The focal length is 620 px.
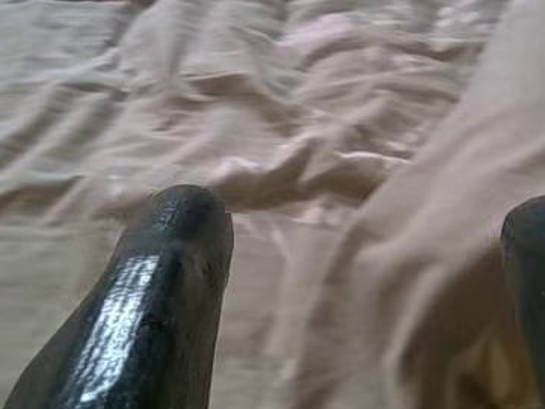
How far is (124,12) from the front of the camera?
1.801ft

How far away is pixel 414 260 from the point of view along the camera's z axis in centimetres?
28.6

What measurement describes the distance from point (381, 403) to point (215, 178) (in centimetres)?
19.1

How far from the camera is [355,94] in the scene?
0.471m

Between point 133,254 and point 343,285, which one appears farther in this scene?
point 343,285

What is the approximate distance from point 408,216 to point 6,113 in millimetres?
328

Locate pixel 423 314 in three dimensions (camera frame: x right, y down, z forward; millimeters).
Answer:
(70, 51, 274)

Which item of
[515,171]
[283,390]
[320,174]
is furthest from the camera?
[320,174]

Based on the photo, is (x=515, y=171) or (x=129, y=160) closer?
(x=515, y=171)

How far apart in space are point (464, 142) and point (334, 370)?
0.142 metres

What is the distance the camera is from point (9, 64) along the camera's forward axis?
1.685 feet

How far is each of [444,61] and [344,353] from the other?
28.3 cm

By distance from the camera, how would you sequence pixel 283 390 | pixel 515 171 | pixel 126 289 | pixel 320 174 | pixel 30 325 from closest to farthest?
1. pixel 126 289
2. pixel 515 171
3. pixel 283 390
4. pixel 30 325
5. pixel 320 174

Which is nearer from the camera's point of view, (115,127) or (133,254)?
(133,254)

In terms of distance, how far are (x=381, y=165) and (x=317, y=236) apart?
71 millimetres

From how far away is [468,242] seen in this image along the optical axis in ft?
0.884

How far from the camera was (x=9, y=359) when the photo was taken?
35.7 cm

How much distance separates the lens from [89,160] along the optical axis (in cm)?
44.2

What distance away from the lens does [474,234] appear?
0.270 metres

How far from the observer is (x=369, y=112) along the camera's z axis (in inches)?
17.88

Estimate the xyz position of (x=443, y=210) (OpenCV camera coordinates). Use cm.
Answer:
(8.4, 0.3, 29.2)

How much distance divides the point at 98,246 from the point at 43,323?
57mm

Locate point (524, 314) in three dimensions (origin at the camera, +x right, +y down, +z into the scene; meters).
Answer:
(0.041, 0.018, 0.095)
